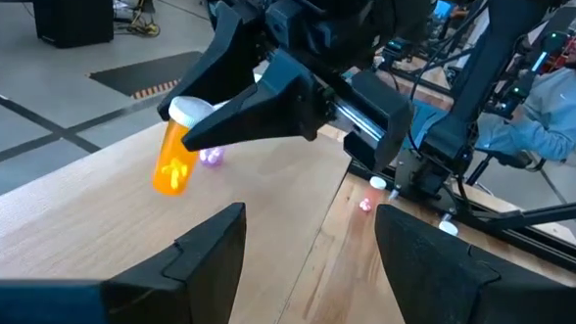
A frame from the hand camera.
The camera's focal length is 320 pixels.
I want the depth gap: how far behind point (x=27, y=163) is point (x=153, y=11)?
260.1 centimetres
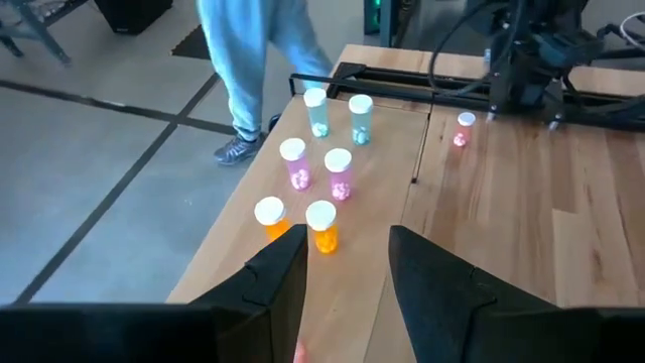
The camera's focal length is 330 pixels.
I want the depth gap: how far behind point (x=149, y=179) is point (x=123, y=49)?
86.0 centimetres
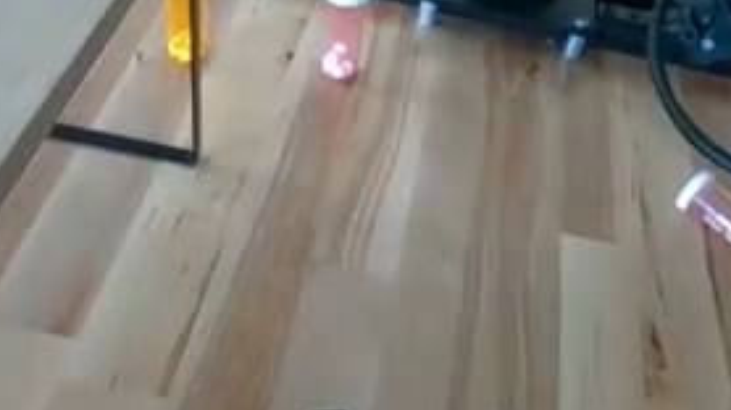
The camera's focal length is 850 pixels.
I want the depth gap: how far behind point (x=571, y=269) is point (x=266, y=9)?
14.0 centimetres
